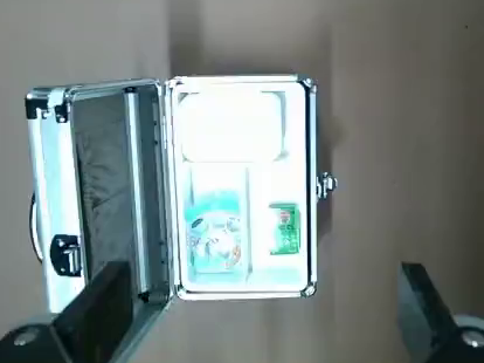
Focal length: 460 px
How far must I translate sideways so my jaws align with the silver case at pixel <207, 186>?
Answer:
9.7cm left
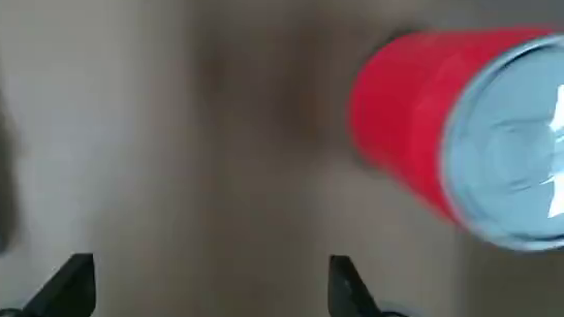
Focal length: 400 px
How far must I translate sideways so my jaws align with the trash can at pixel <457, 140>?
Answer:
17.3cm right
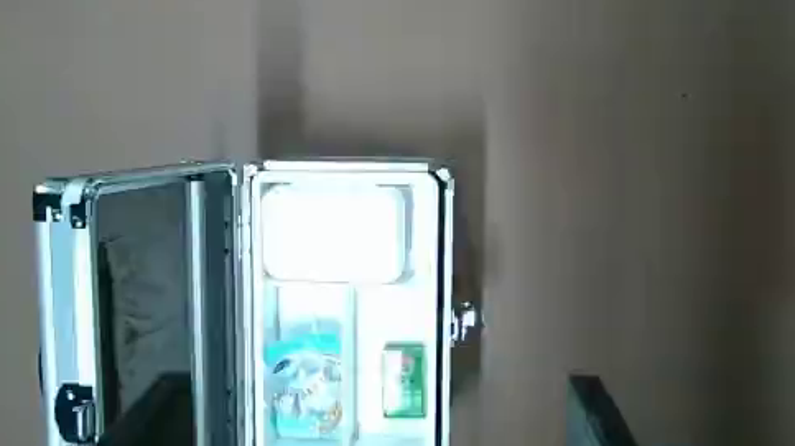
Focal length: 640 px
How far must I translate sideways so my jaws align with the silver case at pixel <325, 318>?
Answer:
7.4cm left
